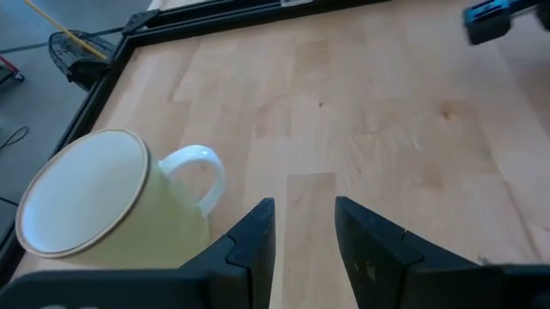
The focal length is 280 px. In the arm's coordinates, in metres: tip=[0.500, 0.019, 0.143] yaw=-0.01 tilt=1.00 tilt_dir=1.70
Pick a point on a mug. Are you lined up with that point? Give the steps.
Mug: pixel (112, 215)
Where the gripper would land if lowered straight down: (328, 284)
Offset right in the picture ≈ -0.117 m
Offset up in the picture ≈ 0.020 m
Picture right, in the arm's axes = (cos(yaw), sin(yaw)) = (cos(-0.01), sin(-0.01)) = (1.000, -0.010)
Picture up, in the arm's axes = (-sin(yaw), cos(yaw)) = (0.010, 1.000)
Move = offset right * picture right + offset up * picture up = -0.117 * (1.000, -0.010) + 0.020 * (0.010, 1.000) = (-0.117, 0.021) m
Goal = tip + move = (0.500, 0.019) + (-0.117, 0.021) = (0.383, 0.040) m
Distance to move = sqrt((-0.117)^2 + 0.021^2) = 0.119 m
Lined up (within 0.02 m)? 0.119 >= 0.02, so no
